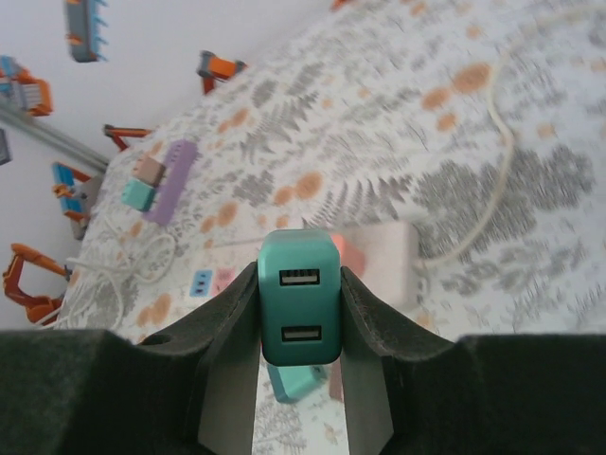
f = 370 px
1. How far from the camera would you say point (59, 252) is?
The range from the camera to point (59, 252) is 87.2 centimeters.
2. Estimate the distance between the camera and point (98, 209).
The image puts point (98, 209) at a depth of 87.0 centimeters.
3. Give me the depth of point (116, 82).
From where the picture was taken, point (116, 82) is about 78.9 centimeters away.
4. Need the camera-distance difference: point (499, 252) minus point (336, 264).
Subtracting the depth of point (336, 264) from that of point (499, 252) gives 18.6 centimeters.
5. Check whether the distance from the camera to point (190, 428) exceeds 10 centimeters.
no
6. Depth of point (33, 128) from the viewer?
Looking through the camera, point (33, 128) is about 87.5 centimeters away.
